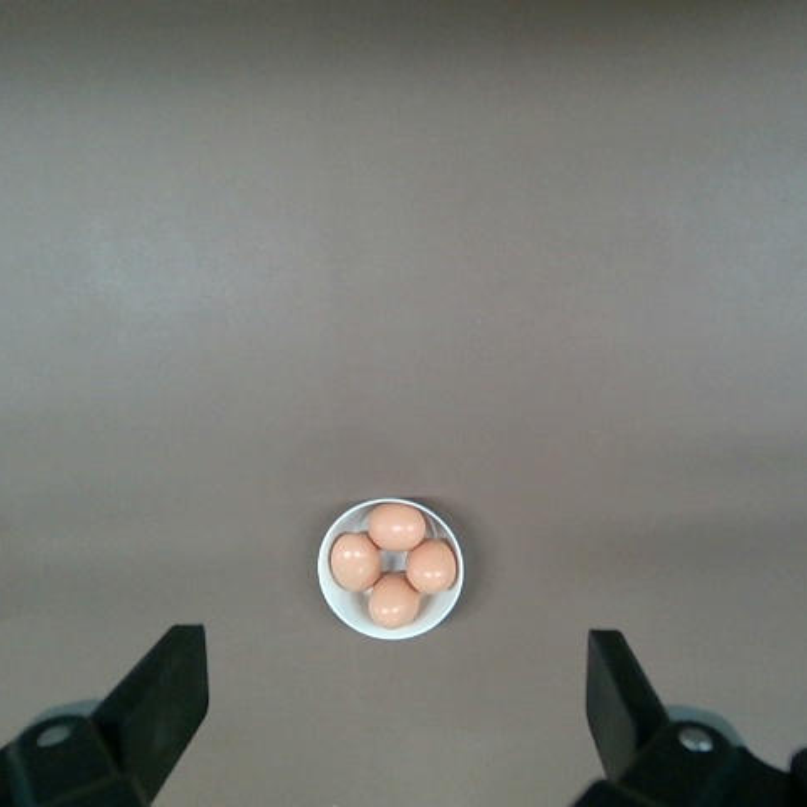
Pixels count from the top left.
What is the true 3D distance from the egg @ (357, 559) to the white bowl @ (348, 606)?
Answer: 4.5 cm
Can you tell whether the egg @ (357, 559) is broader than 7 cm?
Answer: No
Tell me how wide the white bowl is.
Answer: 11.8 cm
